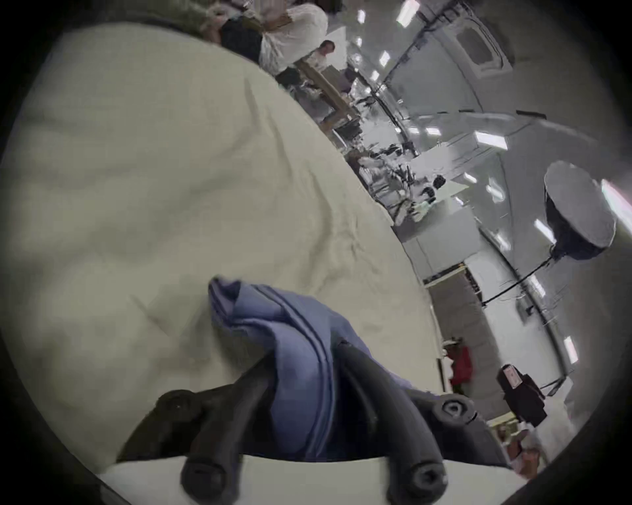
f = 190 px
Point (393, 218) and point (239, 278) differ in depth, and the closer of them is point (239, 278).
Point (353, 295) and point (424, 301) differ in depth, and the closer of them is point (353, 295).
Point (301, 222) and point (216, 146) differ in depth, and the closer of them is point (216, 146).
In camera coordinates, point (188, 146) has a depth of 6.6 inches.
